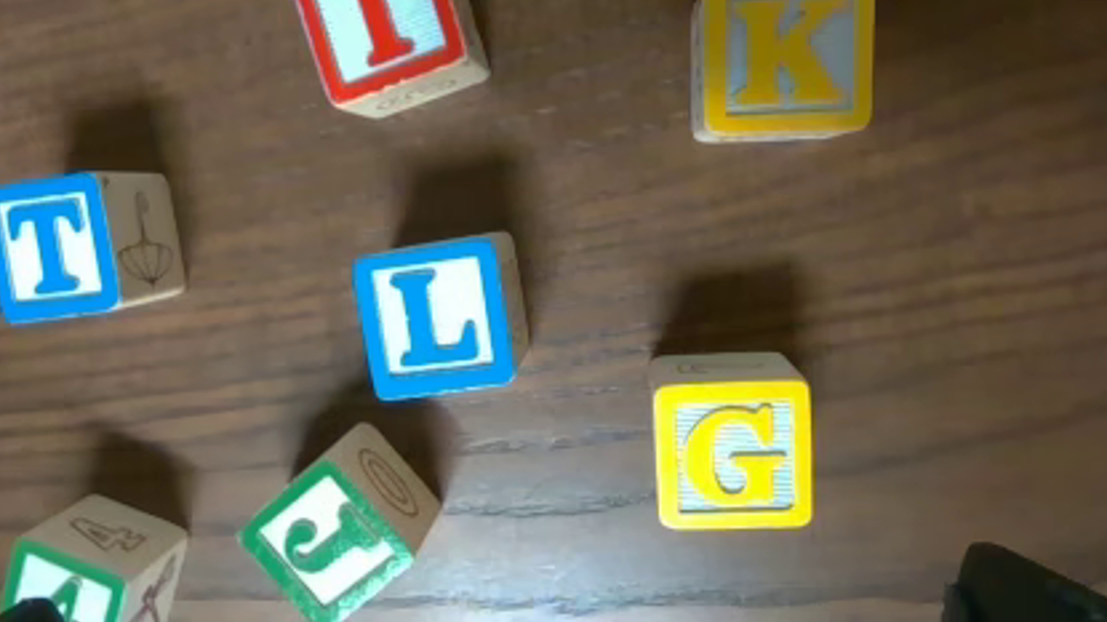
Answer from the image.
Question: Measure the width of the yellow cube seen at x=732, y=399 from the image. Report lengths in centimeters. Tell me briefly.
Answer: The yellow cube seen at x=732, y=399: about 3.0 cm.

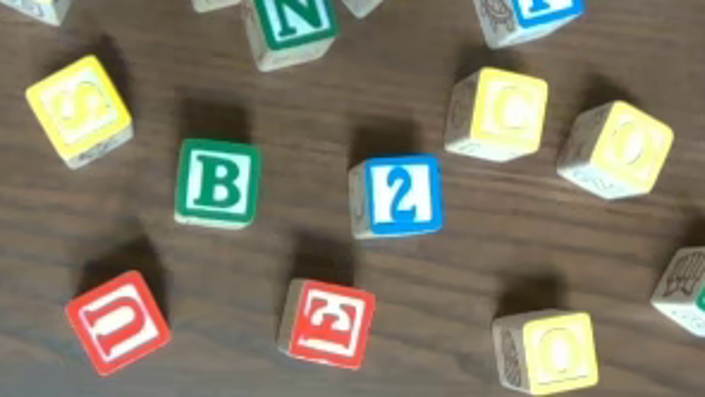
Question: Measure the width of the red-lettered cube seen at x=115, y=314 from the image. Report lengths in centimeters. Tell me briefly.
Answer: The red-lettered cube seen at x=115, y=314: about 3.1 cm.

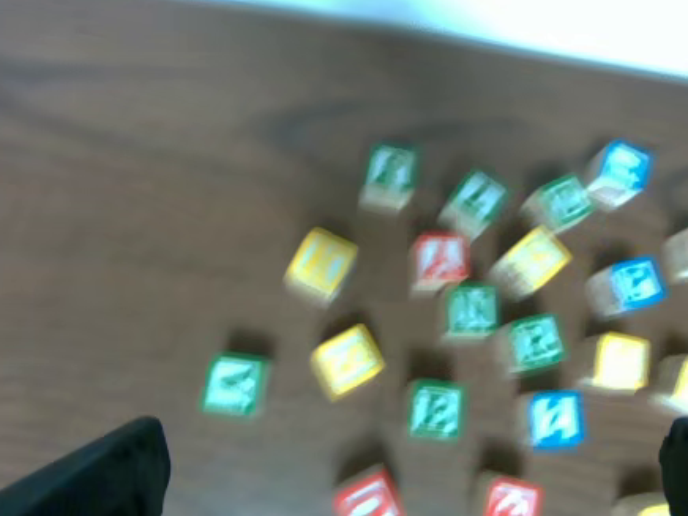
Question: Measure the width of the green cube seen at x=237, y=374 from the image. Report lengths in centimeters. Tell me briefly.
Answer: The green cube seen at x=237, y=374: about 3.2 cm.

